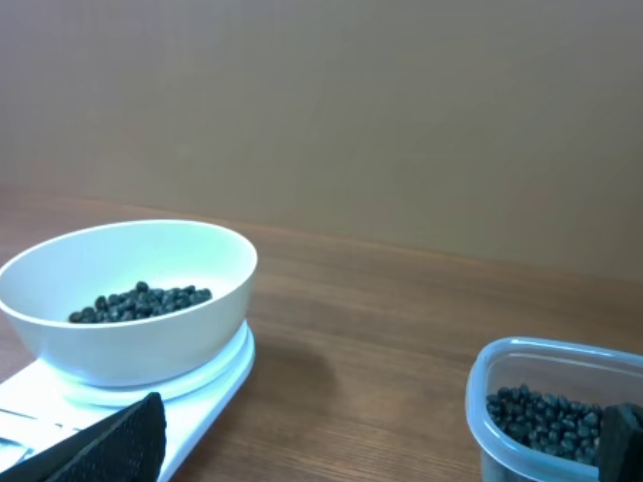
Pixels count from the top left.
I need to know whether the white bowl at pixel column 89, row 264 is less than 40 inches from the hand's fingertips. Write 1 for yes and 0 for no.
1
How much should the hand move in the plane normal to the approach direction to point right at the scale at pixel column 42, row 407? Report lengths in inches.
Left by 9.2 inches; down by 5.8 inches.
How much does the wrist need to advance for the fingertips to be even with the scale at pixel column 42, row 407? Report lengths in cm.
16.3 centimetres.
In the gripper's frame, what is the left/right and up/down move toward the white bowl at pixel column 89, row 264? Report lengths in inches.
Left by 9.7 inches; down by 3.6 inches.
